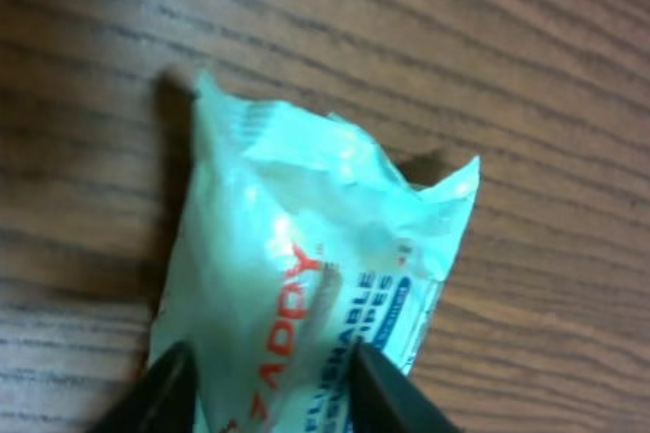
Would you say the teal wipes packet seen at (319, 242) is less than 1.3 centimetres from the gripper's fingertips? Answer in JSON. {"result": false}
